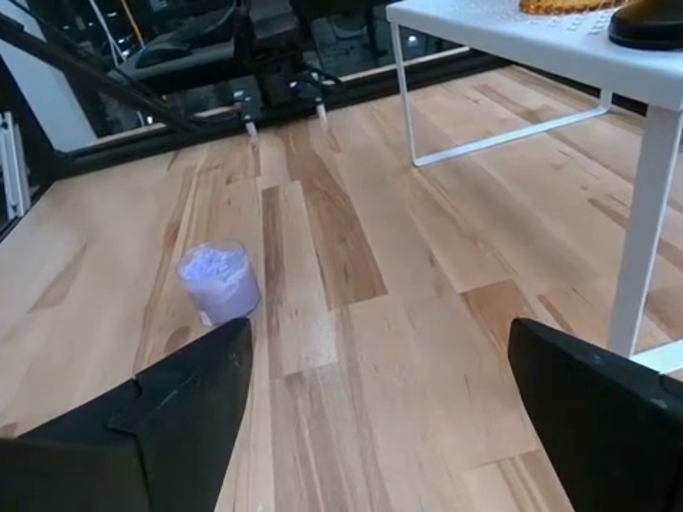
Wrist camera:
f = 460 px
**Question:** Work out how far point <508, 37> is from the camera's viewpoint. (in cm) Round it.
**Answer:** It's about 23 centimetres away.

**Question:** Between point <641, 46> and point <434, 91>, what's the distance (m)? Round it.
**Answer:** It's about 0.53 metres.

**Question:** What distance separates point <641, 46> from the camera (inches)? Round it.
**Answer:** Close to 7 inches.

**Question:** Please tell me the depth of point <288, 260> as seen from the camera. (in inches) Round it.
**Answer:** 15 inches or so.

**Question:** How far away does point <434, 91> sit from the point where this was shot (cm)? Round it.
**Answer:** Roughly 67 centimetres from the viewpoint.

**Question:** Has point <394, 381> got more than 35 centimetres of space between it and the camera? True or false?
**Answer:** false

